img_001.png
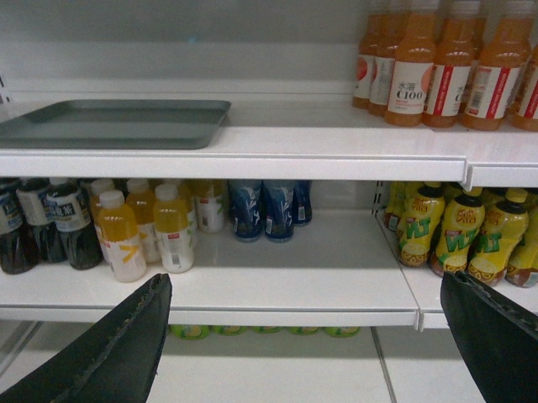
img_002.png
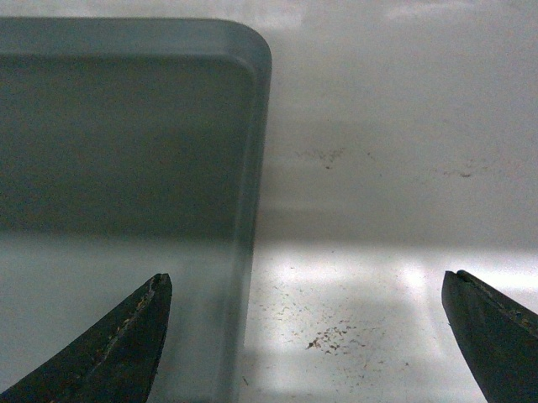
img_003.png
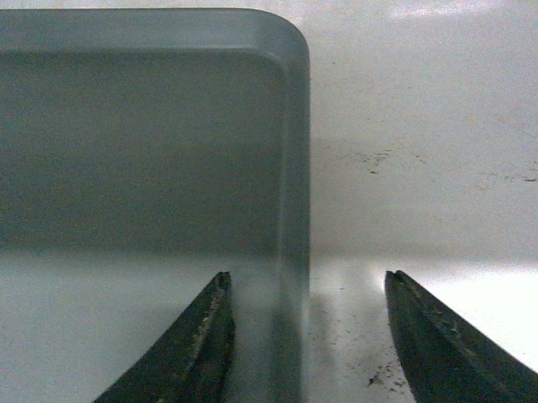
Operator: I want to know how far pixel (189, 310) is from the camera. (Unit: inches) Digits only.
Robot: 3.1
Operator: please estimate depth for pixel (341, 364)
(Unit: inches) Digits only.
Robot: 3.7
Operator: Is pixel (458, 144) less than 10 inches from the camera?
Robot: Yep
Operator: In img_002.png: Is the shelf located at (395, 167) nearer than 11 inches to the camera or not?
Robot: Yep
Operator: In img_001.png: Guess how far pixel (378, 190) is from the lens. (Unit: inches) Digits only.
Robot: 34.8
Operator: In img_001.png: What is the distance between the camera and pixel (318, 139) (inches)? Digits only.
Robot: 21.1
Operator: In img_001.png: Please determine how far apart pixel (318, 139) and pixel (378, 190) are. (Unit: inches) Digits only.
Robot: 16.1
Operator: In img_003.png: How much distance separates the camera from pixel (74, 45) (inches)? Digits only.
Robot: 6.9
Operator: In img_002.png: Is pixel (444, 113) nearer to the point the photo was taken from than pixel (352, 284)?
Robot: Nope
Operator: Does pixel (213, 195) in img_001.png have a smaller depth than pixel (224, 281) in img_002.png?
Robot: Nope
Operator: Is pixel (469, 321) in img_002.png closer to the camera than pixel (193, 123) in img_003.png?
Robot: Yep
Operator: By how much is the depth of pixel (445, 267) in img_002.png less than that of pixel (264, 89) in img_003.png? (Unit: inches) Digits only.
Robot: 1.4
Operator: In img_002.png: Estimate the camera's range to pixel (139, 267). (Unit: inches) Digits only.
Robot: 4.7
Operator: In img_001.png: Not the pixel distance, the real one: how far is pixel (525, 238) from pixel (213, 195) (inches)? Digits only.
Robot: 25.2
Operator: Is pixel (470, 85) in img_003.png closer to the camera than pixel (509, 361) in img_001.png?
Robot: Nope
